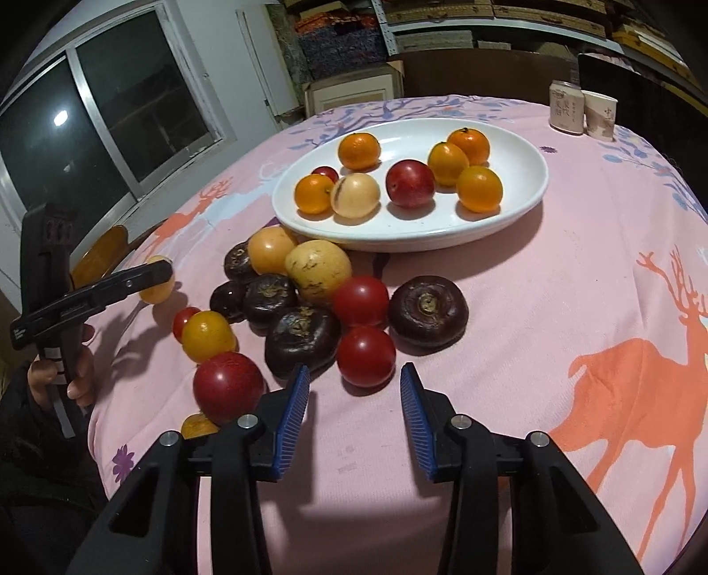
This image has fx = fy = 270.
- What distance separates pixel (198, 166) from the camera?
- Approx. 110.2 cm
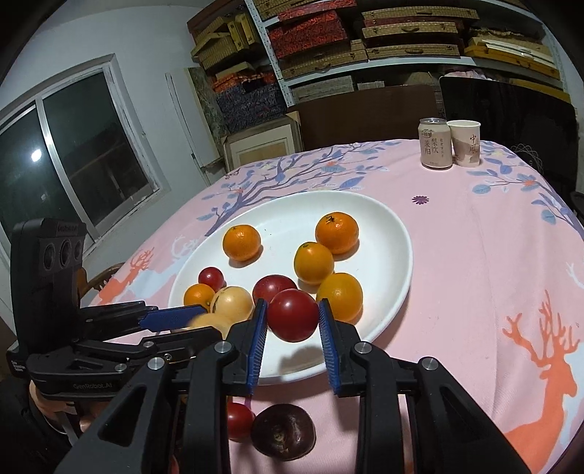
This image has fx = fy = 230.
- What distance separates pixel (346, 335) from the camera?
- Approx. 8.9 cm
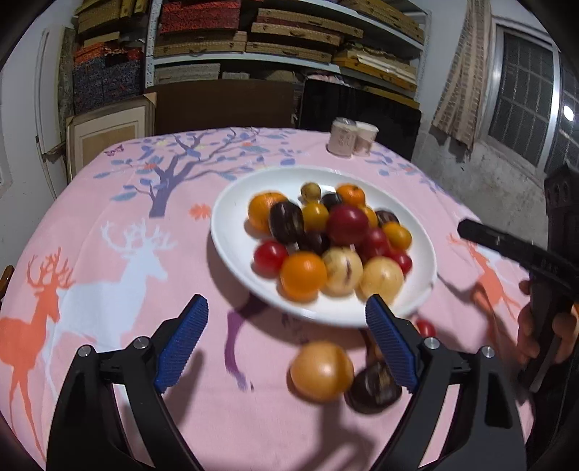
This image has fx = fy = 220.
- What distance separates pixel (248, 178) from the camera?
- Approx. 28.1 cm
